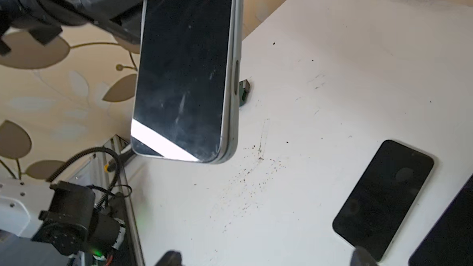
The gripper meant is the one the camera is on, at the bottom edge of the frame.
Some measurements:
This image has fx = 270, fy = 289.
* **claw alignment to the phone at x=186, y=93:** 4.9 cm to the left, 1.8 cm up
